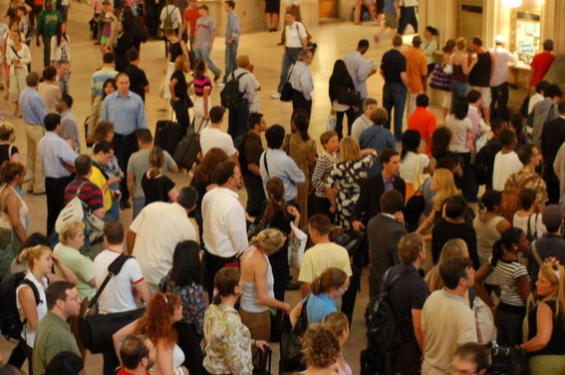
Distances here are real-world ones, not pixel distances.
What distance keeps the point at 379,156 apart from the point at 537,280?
11.9ft

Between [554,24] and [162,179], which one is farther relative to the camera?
[554,24]

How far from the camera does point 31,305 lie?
750 centimetres

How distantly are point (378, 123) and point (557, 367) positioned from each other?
14.9ft

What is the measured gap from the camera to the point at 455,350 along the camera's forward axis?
23.3 feet

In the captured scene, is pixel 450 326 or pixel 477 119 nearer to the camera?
pixel 450 326

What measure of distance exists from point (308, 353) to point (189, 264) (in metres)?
1.49

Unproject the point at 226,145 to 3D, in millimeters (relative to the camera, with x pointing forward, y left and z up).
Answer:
(11099, 523, 397)

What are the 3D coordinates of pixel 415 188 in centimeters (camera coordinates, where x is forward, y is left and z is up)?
(1061, -117, -1)

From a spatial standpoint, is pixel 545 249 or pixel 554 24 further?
pixel 554 24

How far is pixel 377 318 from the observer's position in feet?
25.0

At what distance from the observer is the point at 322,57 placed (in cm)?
2371

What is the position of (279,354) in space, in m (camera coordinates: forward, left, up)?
(9.21, 0.02, -1.29)

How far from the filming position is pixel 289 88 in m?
14.6

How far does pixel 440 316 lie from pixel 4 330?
2.83 meters

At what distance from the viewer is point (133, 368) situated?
632 centimetres

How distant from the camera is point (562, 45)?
1639cm

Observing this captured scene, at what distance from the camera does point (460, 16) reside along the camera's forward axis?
1807cm

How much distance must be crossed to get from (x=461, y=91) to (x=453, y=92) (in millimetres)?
103

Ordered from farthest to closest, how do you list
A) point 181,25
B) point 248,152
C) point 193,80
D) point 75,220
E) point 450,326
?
point 181,25 > point 193,80 > point 248,152 > point 75,220 > point 450,326

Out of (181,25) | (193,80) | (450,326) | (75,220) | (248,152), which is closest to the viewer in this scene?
(450,326)

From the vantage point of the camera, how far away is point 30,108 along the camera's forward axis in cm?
1325

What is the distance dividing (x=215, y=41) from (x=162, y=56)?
219 cm
